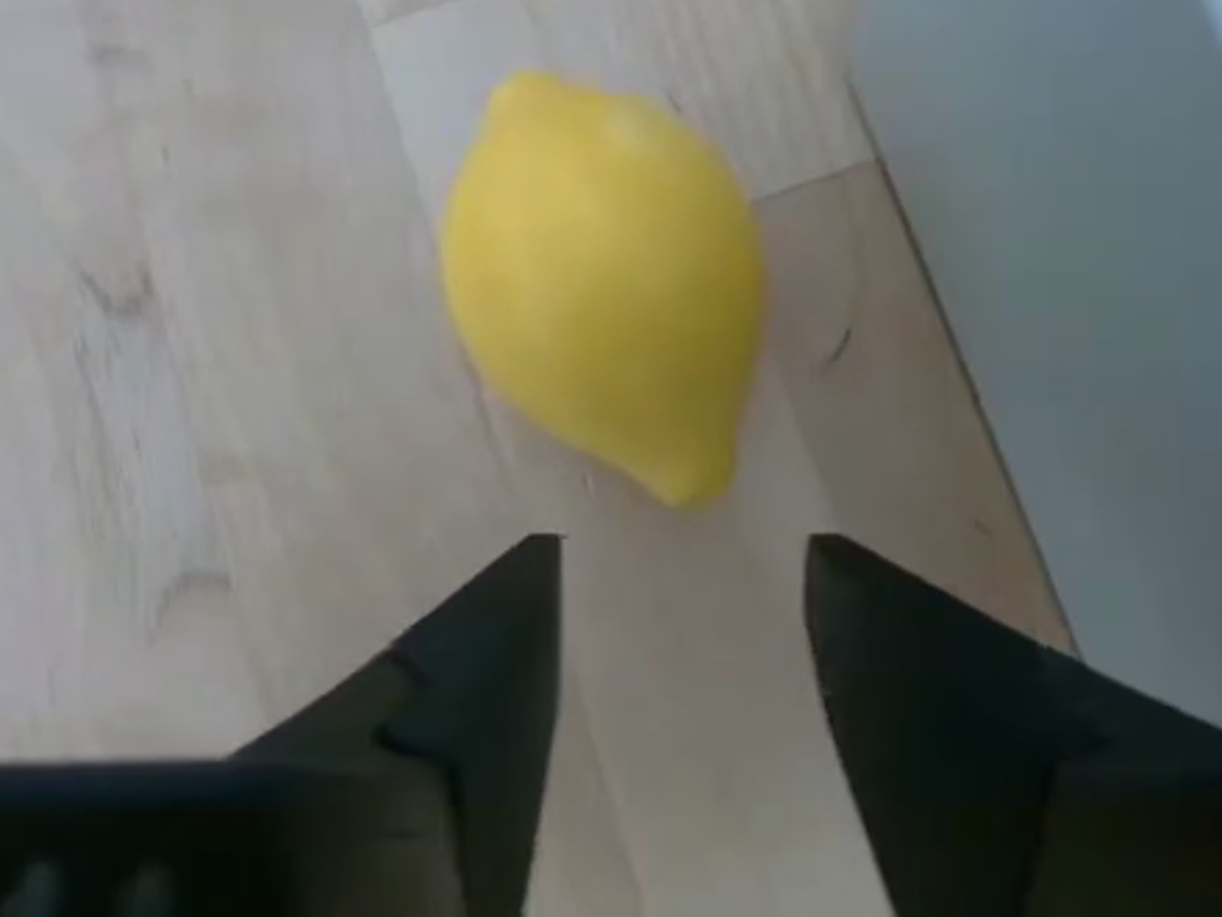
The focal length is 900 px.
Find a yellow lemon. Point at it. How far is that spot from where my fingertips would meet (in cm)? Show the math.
Where the fingertips would meet: pixel (693, 583), depth ~ 11.0 cm
Yellow lemon: pixel (598, 232), depth ~ 10.7 cm
Ahead = object depth - fingertip depth = 10.7 - 11.0 = -0.3 cm
Right of the fingertips ~ -1.1 cm
Down from the fingertips ~ -4.2 cm
Straight-line distance = sqrt(ahead**2 + right**2 + down**2) = sqrt((-0.3)**2 + (-1.1)**2 + (-4.2)**2) = 4.4 cm
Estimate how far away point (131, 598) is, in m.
0.141
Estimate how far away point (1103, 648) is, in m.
0.126
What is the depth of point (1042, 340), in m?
0.112
